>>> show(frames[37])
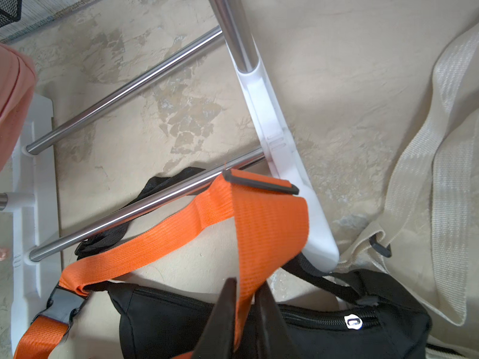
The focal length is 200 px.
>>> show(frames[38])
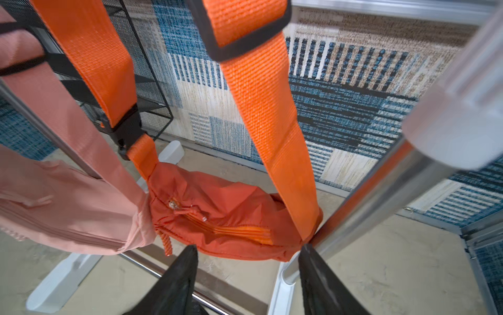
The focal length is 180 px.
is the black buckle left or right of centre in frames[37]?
right

